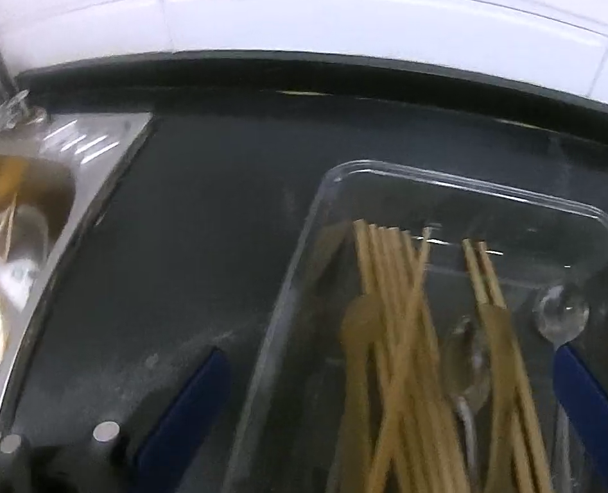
Q: What distance is the steel spoon located at [562, 310] from the camera at? In inches, please.
A: 8.0
Q: Need the farther of the spot at pixel [458, 181] and the spot at pixel [226, 230] from the camera.
A: spot at pixel [226, 230]
Q: whats closer to the camera the dark glossy desk located at [232, 204] or the spot at pixel [540, 261]
A: spot at pixel [540, 261]
Q: depth of the spot at pixel [181, 0] relative to the spot at pixel [429, 188], how much more
In inches, please.
A: 3.6
Q: What is the distance between the camera and the spot at pixel [558, 277]? In inches, please.
A: 9.1
Q: Please compute the straight-line distance between the steel spoon located at [562, 310] and the dark glossy desk located at [232, 204]. In inches, please.
A: 9.7
Q: Find the distance between the spot at pixel [516, 467] and the camera. In inches, please.
A: 6.5
